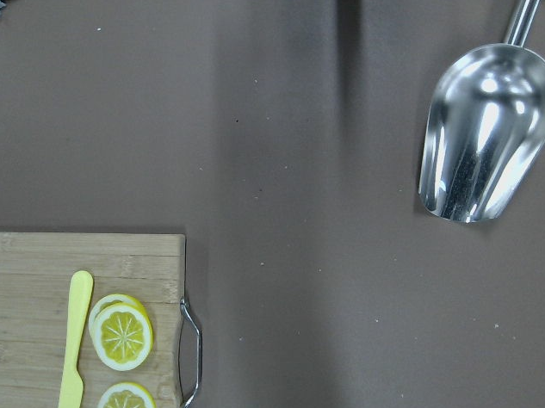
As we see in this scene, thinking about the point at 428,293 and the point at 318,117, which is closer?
the point at 428,293

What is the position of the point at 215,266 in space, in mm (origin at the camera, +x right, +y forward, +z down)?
(-55, 387, 61)

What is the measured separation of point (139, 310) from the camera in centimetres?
36.6

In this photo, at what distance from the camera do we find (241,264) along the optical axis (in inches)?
15.09

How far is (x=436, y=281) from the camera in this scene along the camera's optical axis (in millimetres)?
355

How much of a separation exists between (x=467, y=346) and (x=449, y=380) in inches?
1.33

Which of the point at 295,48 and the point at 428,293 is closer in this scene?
the point at 428,293

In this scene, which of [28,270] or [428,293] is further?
[28,270]

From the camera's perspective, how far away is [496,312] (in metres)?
0.346

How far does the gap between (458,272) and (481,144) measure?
113mm

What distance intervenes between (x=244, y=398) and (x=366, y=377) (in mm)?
116

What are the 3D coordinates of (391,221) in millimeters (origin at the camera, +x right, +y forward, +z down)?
(109, 364, 16)

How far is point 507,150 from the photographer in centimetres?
32.8

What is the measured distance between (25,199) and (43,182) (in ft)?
0.089

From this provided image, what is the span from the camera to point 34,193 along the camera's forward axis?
1.387 ft

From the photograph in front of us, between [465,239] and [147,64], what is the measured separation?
35.2cm

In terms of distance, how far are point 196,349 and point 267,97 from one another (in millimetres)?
253

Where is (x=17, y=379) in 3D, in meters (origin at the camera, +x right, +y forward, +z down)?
(-0.253, 0.394, 0.174)

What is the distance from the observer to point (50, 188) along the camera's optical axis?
42.0 cm

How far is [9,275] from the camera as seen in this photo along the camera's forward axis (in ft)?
1.329

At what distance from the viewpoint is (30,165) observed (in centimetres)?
42.5
